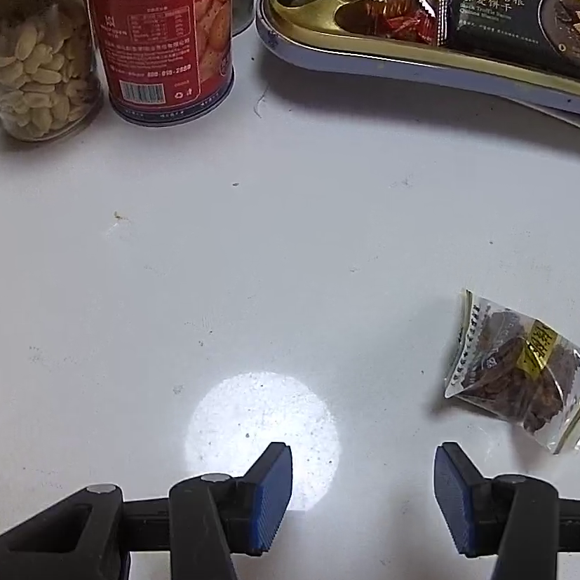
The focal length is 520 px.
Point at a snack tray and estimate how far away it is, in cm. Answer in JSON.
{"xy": [304, 34], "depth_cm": 21.4}
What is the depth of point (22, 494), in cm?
16.6
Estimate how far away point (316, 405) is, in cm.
20.1
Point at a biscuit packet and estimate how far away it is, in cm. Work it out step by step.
Position in the image: (515, 367)
Edge pixels: (501, 418), (548, 327)
Size in the image = sqrt((548 - 501)**2 + (418 - 327)**2) = 102 px
Actual size ~ 4.0 cm
Depth = focal length * actual size / size in the image = 520 * 4.0 / 102 = 20.4 cm
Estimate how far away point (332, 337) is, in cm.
21.3
